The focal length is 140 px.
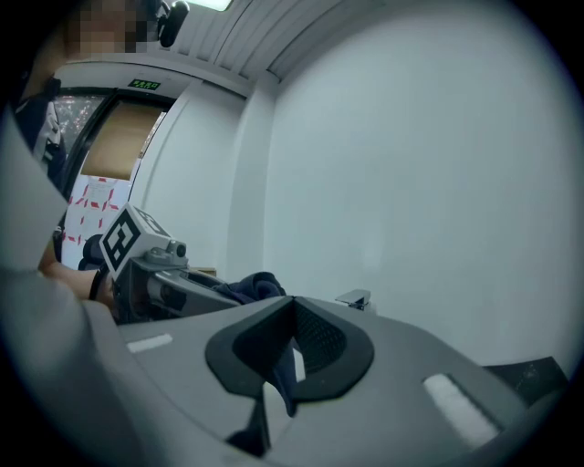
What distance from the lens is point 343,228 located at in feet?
1.298

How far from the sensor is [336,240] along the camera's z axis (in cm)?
40.9

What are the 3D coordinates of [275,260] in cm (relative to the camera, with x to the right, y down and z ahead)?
(-8.4, 13.3, 62.2)

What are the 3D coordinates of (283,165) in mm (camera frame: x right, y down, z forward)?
(-52, -345, 677)

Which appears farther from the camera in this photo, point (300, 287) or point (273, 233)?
point (273, 233)

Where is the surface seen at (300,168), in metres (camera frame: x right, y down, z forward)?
(0.032, -0.277, 0.570)

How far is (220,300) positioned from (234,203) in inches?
24.46

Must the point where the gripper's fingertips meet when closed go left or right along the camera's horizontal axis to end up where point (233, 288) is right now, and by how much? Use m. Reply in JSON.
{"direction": "left", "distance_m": 0.058}

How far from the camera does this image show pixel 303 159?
56.5 centimetres

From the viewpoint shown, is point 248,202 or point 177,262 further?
point 248,202

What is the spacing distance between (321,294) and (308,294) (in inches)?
2.15

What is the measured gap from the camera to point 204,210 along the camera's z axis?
792 mm

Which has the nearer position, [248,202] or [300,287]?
[300,287]

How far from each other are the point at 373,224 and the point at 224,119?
1.367 m

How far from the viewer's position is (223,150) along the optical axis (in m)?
0.893

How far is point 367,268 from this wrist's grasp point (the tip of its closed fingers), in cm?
29.7

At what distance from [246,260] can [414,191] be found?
0.686 m

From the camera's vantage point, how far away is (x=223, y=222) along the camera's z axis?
2.255ft

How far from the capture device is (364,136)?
36.2 cm

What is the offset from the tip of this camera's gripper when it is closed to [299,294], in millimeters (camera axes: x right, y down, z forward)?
(31, 181, 381)

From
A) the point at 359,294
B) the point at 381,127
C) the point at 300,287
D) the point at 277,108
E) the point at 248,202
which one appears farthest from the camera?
the point at 277,108

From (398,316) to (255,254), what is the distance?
619 mm

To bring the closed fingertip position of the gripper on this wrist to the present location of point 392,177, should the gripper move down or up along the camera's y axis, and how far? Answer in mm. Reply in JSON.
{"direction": "up", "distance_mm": 192}

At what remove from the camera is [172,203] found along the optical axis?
68.4cm

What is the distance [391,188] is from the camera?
11.78 inches

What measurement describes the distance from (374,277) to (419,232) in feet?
0.495

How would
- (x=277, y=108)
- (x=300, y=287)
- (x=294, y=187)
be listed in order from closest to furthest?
(x=300, y=287) < (x=294, y=187) < (x=277, y=108)
